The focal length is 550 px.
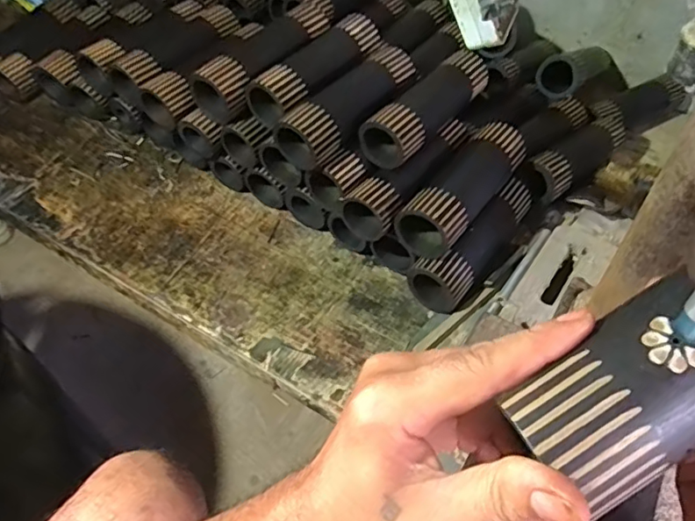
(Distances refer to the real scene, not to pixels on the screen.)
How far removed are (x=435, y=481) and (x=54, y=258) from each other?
48.79 inches

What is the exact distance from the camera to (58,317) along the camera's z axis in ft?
3.860

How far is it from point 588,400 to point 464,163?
0.389 meters

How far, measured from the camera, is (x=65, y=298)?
1193 millimetres

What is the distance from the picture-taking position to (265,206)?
638mm

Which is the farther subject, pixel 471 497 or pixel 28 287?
pixel 28 287

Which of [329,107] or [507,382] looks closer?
[507,382]

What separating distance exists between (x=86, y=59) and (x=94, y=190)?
0.497 feet

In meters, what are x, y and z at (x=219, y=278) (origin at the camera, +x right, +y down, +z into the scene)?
(-0.130, 0.018, 0.579)

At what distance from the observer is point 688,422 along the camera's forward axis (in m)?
0.183

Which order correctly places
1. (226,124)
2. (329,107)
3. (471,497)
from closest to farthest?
(471,497) < (329,107) < (226,124)

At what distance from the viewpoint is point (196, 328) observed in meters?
0.548

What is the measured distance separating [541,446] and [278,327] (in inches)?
14.92

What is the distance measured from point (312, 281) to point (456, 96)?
9.88 inches

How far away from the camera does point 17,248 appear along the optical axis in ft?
4.198

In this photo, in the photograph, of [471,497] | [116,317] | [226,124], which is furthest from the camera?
[116,317]

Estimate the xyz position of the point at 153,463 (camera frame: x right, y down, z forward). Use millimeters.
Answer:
(-143, 151, 422)

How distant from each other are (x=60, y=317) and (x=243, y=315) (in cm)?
79.5

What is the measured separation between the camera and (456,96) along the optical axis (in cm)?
57.8

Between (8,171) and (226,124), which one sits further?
(8,171)

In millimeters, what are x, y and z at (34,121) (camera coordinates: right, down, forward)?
(-397, -178, 734)

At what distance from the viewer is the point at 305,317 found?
0.546 meters

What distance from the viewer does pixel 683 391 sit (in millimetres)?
181
